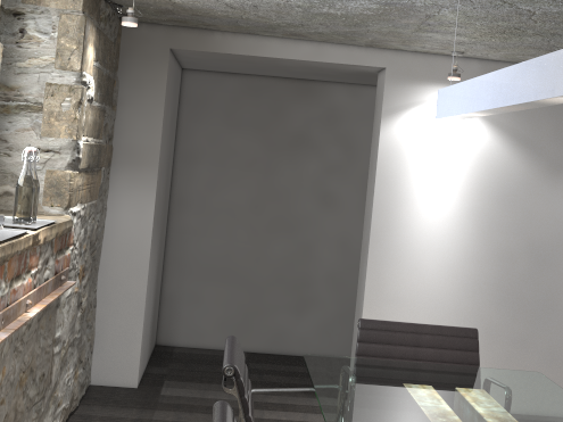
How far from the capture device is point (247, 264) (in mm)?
7416

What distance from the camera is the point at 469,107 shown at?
322cm

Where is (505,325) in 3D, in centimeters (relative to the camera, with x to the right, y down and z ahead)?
(137, 70, 614)

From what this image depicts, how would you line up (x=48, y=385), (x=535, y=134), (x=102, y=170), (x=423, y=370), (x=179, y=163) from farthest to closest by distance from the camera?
(x=179, y=163), (x=535, y=134), (x=102, y=170), (x=48, y=385), (x=423, y=370)

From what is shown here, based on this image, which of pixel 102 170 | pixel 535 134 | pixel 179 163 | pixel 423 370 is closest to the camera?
pixel 423 370

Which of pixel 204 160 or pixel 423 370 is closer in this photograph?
pixel 423 370

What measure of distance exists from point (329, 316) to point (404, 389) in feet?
13.6

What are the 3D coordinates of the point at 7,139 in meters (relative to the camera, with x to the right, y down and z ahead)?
(-1.23, -0.32, 4.59)

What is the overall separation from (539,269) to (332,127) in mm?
1995

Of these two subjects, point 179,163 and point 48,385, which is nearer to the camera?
point 48,385

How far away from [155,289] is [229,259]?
0.78 metres

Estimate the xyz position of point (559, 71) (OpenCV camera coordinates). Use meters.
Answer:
(0.65, -0.33, 2.32)

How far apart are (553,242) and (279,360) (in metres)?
2.20

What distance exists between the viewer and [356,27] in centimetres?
526

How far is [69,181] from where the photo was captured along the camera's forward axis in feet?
15.2

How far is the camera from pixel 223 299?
742cm

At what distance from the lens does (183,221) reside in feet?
24.2

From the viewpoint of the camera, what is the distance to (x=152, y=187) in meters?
5.99

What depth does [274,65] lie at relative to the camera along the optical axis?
21.3 ft

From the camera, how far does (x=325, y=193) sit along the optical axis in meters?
7.41

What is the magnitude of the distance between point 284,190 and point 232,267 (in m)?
0.68

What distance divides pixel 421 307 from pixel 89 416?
205cm

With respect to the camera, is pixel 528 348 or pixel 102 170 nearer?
pixel 102 170
